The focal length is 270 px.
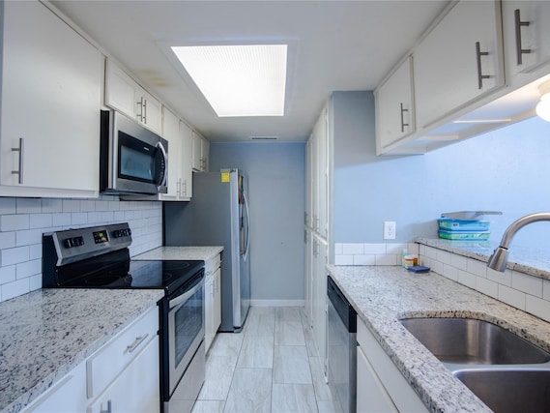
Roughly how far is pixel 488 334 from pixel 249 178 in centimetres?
300

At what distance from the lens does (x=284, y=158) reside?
3.70 m

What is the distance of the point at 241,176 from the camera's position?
3066mm

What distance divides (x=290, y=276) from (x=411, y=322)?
104 inches

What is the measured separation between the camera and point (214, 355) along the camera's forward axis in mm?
2479

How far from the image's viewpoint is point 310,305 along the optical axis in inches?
116

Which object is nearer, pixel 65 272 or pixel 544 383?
pixel 544 383

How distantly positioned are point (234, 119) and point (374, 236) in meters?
1.70

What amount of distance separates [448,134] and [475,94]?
521mm

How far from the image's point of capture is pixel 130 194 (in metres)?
2.02

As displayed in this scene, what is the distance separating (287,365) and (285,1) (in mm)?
2502

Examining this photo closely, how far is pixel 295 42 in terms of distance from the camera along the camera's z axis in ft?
4.53

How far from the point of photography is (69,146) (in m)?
1.20

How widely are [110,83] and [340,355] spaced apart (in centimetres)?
195

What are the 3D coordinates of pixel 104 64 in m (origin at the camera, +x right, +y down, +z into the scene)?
(-0.92, -0.76, 1.47)

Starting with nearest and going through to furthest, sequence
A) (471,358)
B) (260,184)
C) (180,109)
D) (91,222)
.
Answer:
(471,358) → (91,222) → (180,109) → (260,184)

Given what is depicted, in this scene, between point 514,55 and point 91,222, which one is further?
point 91,222

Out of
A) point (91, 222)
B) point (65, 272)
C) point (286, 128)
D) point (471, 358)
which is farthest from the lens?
point (286, 128)

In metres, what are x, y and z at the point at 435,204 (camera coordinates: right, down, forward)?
(1.13, -0.01, 1.93)

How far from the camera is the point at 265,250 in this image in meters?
3.70

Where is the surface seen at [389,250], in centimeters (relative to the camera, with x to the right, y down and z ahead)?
(81, 31, 194)

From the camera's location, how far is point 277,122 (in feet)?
9.11

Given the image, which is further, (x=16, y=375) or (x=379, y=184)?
(x=379, y=184)
